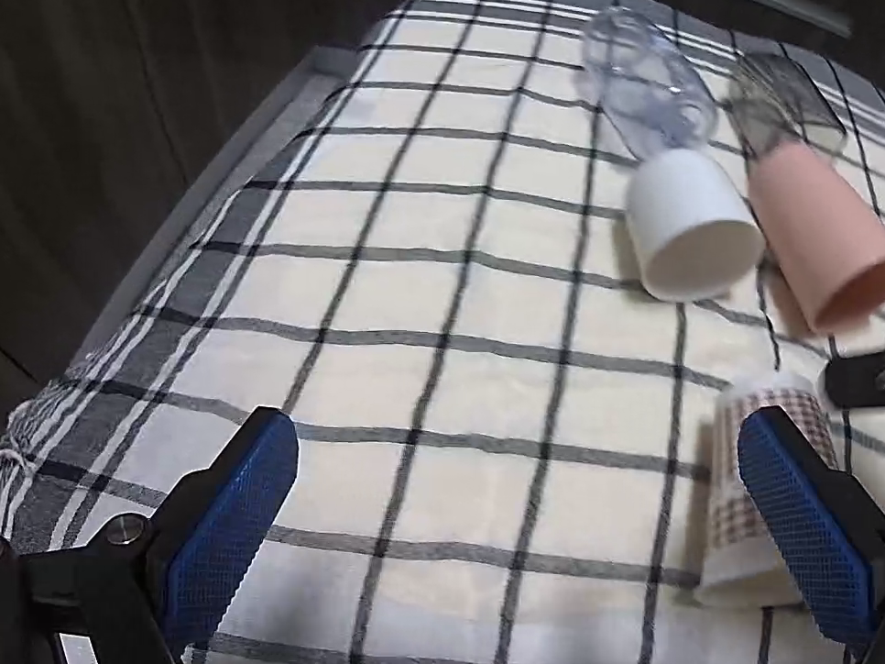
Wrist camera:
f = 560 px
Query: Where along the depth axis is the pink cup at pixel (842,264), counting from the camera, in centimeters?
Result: 26.4 cm.
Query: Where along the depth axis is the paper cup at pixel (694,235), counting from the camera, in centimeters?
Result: 26.5 cm.
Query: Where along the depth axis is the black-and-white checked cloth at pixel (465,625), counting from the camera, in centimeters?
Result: 19.0 cm.
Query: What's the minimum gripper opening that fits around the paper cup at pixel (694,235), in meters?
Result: 0.063 m.
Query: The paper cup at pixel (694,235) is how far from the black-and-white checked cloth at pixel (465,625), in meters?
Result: 0.205 m.
